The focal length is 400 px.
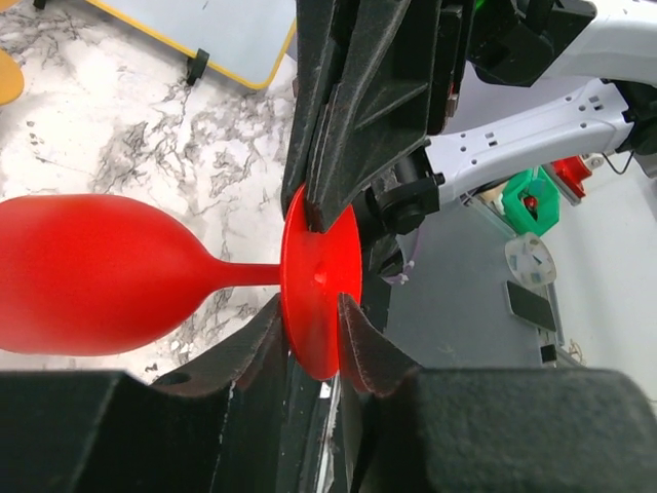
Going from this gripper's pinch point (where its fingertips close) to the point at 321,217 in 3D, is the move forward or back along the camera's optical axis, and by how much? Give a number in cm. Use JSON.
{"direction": "back", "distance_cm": 1.9}

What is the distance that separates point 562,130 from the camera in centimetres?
39.1

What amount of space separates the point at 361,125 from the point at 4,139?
0.331m

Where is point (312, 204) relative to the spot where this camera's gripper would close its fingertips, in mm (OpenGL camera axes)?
(1, 34, 21)

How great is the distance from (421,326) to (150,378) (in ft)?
1.170

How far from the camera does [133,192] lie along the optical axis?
37.2 cm

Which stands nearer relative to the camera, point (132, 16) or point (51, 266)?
point (51, 266)

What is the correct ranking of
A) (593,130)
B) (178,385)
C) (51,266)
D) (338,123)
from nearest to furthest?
1. (178,385)
2. (338,123)
3. (51,266)
4. (593,130)

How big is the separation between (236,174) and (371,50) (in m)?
0.356

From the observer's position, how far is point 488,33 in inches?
9.16

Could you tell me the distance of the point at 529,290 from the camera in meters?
0.800

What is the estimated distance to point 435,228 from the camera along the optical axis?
69.0 centimetres

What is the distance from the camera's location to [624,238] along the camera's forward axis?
2332 millimetres

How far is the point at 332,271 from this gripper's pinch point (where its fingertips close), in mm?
18

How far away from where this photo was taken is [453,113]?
17.9 centimetres

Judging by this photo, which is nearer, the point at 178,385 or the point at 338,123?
the point at 178,385

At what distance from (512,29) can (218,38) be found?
0.357m

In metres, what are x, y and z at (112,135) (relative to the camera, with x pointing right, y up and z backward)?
(-0.211, 0.112, -0.383)

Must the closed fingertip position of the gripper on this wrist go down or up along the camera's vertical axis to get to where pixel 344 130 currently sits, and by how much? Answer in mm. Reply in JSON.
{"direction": "up", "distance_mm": 57}

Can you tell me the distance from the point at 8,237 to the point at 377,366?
0.165 m

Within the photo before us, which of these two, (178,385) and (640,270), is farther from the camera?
(640,270)

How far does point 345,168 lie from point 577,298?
8.871ft

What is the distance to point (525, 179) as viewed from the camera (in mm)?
893

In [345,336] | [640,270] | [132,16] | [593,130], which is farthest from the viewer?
[640,270]

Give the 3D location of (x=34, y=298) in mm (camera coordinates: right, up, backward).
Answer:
(-114, -18, -152)

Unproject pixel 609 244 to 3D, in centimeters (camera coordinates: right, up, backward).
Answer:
(166.3, 4.0, -238.5)

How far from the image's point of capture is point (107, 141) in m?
0.376
